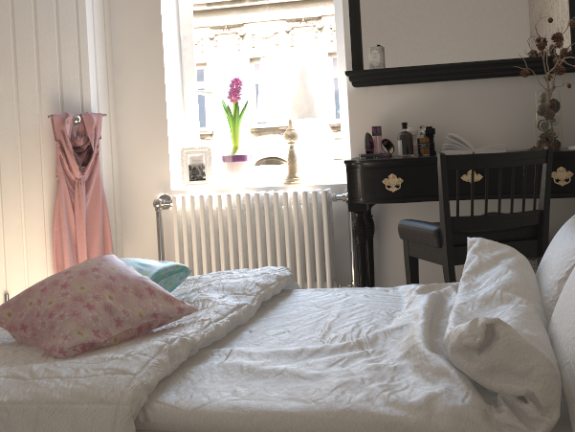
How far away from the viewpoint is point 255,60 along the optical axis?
4464mm

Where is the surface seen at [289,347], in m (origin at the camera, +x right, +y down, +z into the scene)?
(0.00, 0.29, 1.93)

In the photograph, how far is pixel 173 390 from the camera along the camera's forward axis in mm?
1643

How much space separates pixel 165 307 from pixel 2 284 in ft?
7.33

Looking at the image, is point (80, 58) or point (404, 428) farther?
point (80, 58)

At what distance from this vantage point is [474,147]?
392 cm

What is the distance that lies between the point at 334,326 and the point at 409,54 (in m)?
2.23

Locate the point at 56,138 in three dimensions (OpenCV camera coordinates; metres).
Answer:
(-1.10, -0.37, 3.98)

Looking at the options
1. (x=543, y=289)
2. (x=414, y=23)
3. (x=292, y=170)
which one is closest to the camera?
(x=543, y=289)

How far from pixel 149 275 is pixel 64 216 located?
1907mm

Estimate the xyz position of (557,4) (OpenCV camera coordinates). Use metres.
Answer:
(1.23, -0.97, 3.85)

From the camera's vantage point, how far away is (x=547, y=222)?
319 centimetres

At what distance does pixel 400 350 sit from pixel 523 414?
40 cm

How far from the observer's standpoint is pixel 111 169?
4.35 metres

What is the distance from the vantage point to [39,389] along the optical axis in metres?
1.60

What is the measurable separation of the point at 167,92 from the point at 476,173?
5.46ft

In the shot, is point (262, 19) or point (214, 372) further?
point (262, 19)

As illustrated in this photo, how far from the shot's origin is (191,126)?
4574 millimetres

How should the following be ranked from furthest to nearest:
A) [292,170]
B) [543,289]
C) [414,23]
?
[292,170] > [414,23] > [543,289]

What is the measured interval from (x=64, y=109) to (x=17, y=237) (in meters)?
0.65

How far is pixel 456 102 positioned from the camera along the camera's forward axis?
401 centimetres

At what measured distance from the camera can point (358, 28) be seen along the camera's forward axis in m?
4.06

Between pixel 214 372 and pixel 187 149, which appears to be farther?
pixel 187 149
